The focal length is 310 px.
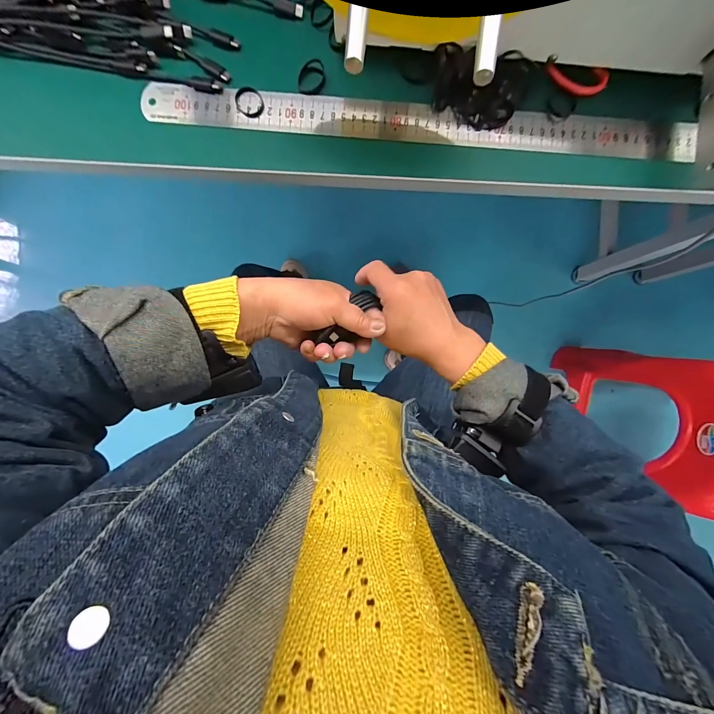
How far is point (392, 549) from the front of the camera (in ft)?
0.48

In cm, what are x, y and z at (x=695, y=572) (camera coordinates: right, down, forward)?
(20.7, 13.2, 19.2)

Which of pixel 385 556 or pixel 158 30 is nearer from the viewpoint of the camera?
pixel 385 556

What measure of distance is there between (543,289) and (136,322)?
1.22m

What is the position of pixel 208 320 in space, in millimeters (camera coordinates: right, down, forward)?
(-112, -27, 235)

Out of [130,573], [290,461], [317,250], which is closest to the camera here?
[130,573]

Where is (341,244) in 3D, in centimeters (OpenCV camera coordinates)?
(-5.5, -39.4, 110.1)

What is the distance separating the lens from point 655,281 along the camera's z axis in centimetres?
101.6

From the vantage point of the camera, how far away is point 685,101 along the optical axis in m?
0.30

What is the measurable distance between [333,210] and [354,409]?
2.976 ft

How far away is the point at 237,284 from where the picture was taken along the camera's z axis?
0.805 feet

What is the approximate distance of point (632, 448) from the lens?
1.04 metres

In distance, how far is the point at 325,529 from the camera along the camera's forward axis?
0.14 meters

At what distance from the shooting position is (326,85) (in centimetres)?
29.8

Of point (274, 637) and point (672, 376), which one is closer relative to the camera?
point (274, 637)

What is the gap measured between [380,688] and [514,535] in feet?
0.27

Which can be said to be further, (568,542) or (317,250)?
(317,250)

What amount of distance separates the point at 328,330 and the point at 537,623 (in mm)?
224

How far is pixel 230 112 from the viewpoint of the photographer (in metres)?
0.30

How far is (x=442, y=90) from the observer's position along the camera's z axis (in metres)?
0.29

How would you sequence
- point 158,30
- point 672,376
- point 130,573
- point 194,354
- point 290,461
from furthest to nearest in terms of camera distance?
point 672,376, point 158,30, point 194,354, point 290,461, point 130,573

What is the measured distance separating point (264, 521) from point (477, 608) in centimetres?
8.2

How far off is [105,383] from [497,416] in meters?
0.29
